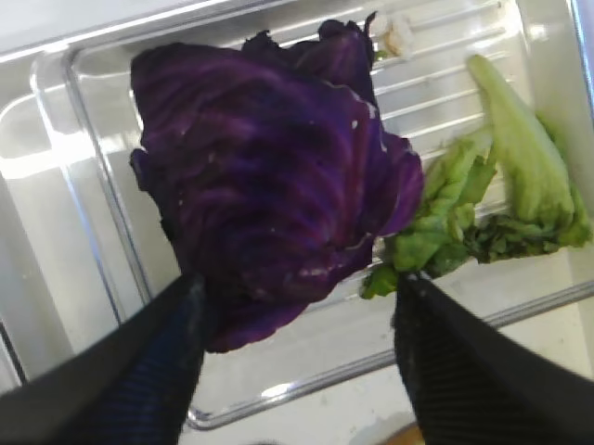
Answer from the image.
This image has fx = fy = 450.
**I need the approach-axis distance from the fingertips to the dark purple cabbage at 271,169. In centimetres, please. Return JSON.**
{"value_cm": 5.3}

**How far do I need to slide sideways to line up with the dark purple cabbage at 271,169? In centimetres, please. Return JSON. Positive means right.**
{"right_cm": -1.0}

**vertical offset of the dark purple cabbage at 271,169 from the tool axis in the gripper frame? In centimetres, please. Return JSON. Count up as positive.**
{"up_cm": 2.1}

